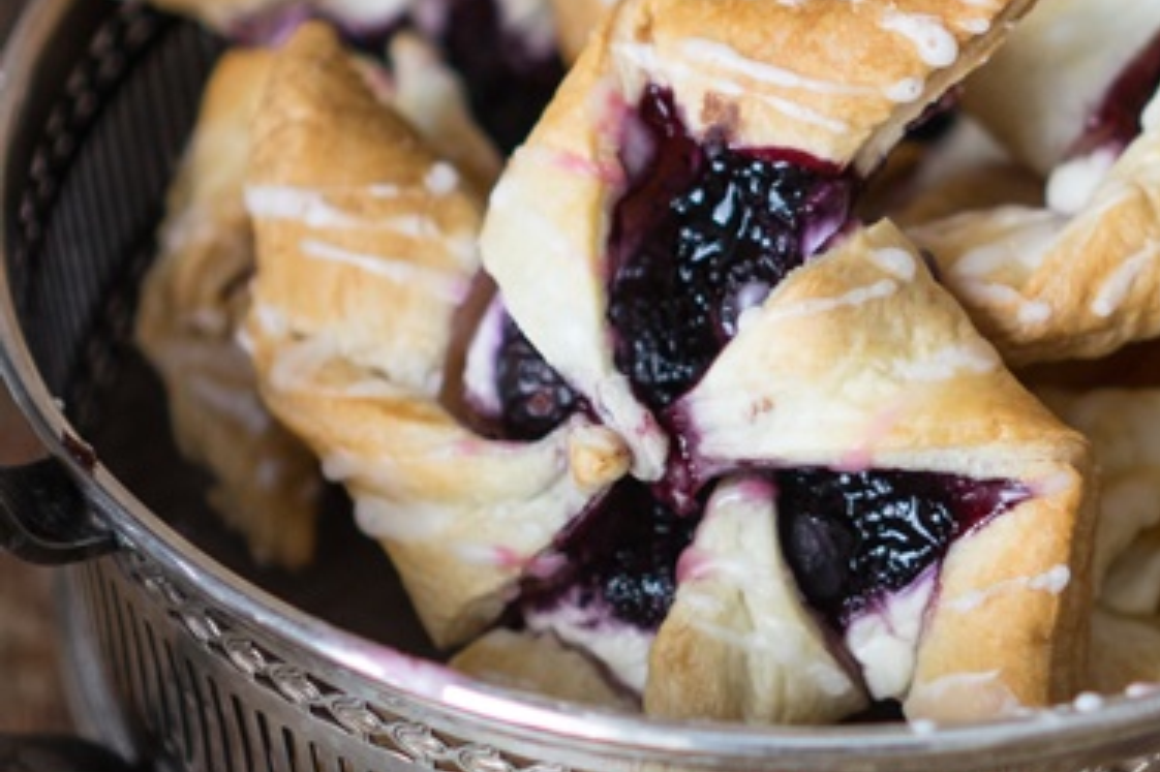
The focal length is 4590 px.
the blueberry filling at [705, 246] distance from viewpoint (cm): 66.8
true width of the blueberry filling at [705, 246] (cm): 2.5
